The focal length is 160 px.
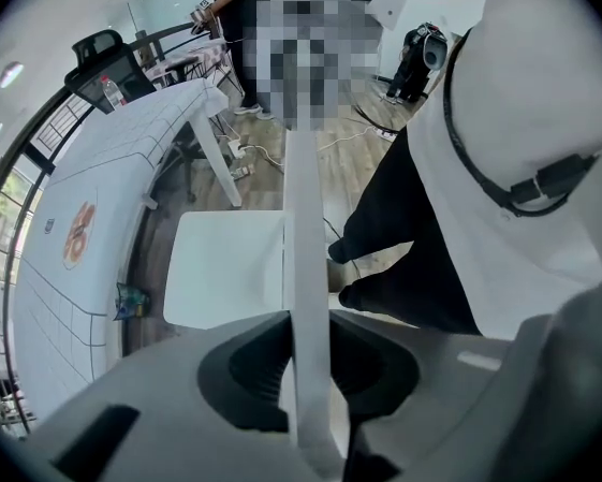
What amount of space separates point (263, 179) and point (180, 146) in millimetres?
736

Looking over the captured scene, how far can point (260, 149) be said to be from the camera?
4.005 feet

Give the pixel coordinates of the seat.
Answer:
(225,266)

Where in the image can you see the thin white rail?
[306, 283]

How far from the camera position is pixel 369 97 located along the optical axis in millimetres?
1747

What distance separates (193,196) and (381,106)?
8.163ft

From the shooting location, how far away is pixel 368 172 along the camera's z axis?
121.9 cm

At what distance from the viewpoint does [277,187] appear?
1.11 metres

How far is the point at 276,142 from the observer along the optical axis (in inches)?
49.71

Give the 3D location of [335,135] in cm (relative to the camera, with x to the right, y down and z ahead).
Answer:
(32.8, -99.3, 134.9)

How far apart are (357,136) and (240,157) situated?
1118mm

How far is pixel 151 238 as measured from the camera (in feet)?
2.98

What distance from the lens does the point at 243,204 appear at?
1046 millimetres

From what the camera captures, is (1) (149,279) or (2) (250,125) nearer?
(1) (149,279)

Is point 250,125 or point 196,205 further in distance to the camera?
point 250,125

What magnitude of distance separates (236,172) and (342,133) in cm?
107.2

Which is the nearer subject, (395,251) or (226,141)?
(395,251)

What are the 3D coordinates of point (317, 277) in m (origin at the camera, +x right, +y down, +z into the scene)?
(0.010, 0.022, 0.096)

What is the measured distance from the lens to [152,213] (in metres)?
0.96
